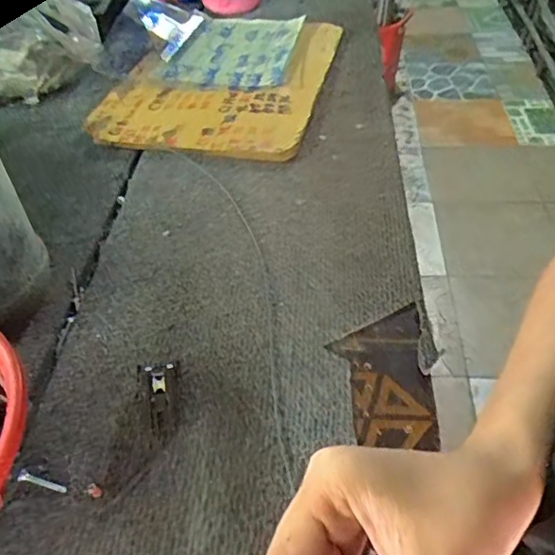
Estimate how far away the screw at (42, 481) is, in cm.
33.5
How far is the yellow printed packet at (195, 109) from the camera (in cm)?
68.1
